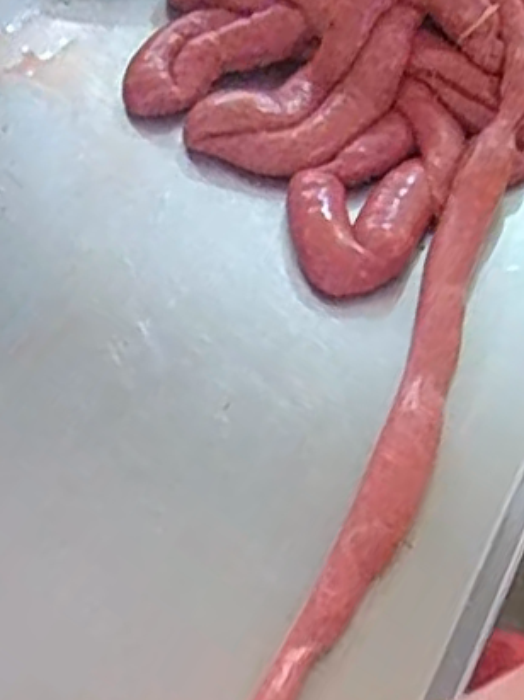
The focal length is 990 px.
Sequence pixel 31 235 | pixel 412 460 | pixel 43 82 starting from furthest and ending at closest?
pixel 43 82, pixel 31 235, pixel 412 460

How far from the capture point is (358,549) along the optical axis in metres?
0.49

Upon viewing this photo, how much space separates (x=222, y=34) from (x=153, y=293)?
224 mm

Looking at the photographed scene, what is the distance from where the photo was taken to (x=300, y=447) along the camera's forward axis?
0.56 meters

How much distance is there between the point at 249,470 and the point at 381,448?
8.3 cm

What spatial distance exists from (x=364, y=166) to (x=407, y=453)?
21.9 centimetres

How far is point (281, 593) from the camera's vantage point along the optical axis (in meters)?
0.56

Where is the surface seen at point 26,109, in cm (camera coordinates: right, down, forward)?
(-16.8, -17.1, 70.8)

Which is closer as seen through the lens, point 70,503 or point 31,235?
point 70,503

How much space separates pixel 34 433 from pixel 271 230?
0.622 feet

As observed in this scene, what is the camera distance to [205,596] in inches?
22.51

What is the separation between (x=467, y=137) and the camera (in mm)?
668

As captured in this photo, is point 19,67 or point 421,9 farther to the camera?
point 19,67

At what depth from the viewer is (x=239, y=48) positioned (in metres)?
0.70

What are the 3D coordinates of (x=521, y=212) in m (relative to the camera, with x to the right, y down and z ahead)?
(0.171, -0.091, 0.638)

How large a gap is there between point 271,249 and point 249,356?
0.269 feet

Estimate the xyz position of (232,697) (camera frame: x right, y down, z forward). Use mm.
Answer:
(-15, 188, 563)

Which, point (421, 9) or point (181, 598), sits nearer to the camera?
point (181, 598)

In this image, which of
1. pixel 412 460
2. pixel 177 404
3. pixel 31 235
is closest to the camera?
pixel 412 460

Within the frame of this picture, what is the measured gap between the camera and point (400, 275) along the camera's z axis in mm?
597

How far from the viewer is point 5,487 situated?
57.7 cm

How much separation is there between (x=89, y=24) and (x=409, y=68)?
10.40 inches

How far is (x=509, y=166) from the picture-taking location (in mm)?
638
